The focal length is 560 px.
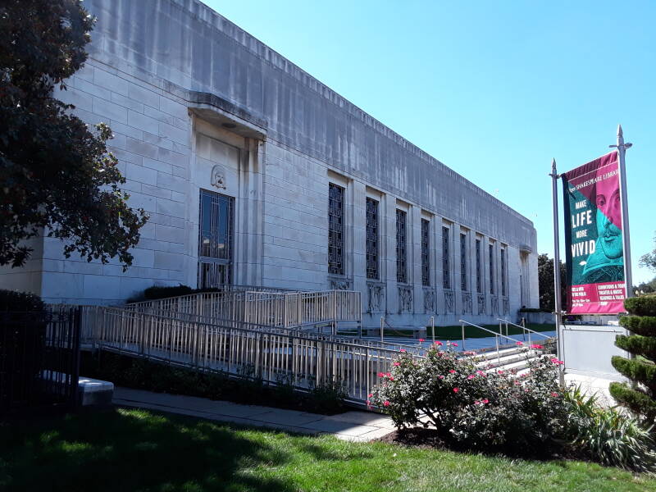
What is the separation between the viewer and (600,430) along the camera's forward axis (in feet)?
23.1

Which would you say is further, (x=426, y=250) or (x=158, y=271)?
(x=426, y=250)

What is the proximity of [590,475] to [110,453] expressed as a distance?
5.25m

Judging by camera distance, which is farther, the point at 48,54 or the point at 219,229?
the point at 219,229

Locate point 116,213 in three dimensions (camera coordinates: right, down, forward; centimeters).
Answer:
(-369, -57, 973)

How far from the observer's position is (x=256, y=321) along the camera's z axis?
14273 millimetres

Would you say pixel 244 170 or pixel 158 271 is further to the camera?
pixel 244 170

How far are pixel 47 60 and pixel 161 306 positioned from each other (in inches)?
303

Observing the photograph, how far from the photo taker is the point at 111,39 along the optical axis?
53.3 feet

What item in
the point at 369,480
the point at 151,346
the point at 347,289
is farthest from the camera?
the point at 347,289

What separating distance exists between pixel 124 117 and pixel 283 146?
7.46 m

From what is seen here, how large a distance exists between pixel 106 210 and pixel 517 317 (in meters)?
48.8

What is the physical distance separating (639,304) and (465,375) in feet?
8.08

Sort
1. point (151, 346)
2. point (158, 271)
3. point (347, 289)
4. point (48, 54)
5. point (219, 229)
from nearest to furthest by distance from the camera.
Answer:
point (48, 54)
point (151, 346)
point (158, 271)
point (219, 229)
point (347, 289)

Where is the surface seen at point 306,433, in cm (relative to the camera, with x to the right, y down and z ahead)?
(-29, 252, 749)

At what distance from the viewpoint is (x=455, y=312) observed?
37.8 metres

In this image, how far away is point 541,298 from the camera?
236ft

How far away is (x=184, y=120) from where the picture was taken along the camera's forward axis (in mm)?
18438

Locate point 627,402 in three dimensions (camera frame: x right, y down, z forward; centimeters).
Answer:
(394, 205, 730)

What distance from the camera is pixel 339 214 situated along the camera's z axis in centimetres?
2655

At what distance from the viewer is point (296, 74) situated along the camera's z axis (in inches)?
945

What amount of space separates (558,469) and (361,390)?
396 centimetres

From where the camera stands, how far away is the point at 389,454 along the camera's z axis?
6.58 meters
